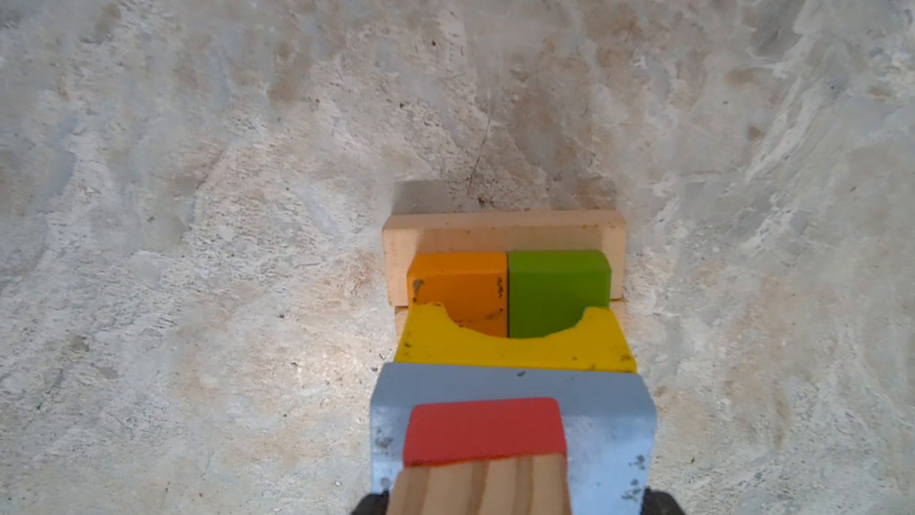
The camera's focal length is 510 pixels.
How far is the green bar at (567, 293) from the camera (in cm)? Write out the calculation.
Real span ≈ 2.8 cm
Edge pixels: (510, 294), (609, 293)
Span in the image = √((609 − 510)² + (294 − 293)²) = 99 px
Depth = focal length × real span ÷ span in the image = 510 × 2.8 ÷ 99 = 14.4 cm
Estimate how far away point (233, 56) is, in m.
0.150
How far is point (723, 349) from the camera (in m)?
0.189
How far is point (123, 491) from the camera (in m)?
0.198
